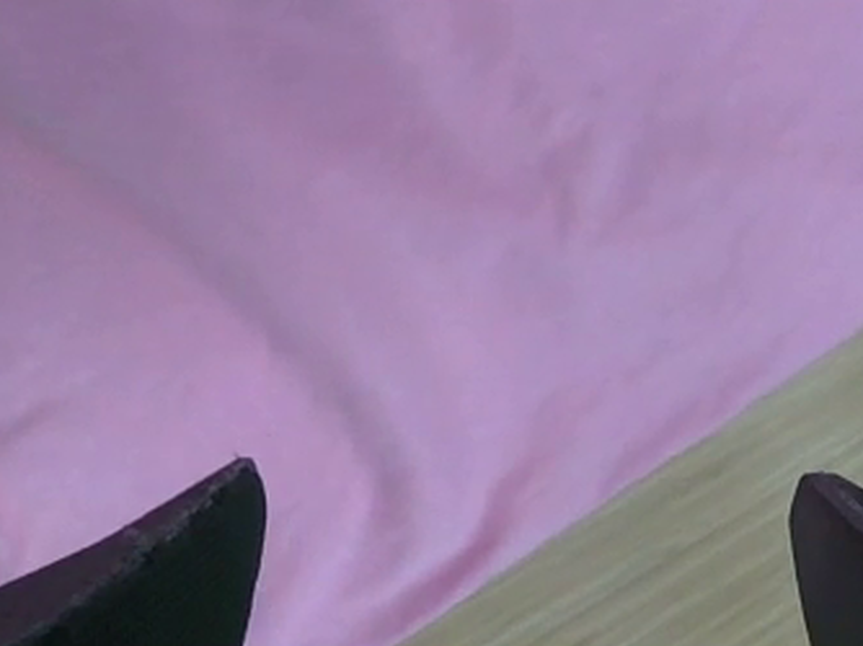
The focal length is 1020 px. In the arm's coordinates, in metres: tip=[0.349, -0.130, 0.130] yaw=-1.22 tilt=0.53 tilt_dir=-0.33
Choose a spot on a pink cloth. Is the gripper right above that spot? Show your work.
Pink cloth: pixel (404, 120)
Where the gripper would land: (370, 223)
Offset right in the image ≈ 0.010 m
Offset up in the image ≈ 0.025 m
Image right, in the arm's axes = (cos(yaw), sin(yaw)) = (cos(-1.22), sin(-1.22)) = (0.344, -0.939)
Image up, in the arm's axes = (-sin(yaw), cos(yaw)) = (0.939, 0.344)
Move = offset right × image right + offset up × image up = 0.010 × (0.344, -0.939) + 0.025 × (0.939, 0.344) = (0.027, -0.001) m
Goal = tip + move = (0.349, -0.130) + (0.027, -0.001) = (0.376, -0.131) m
Distance to move = √(0.027² + (-0.001)²) = 0.027 m
Lined up (within 0.02 m)? 0.027 ≥ 0.02, so no
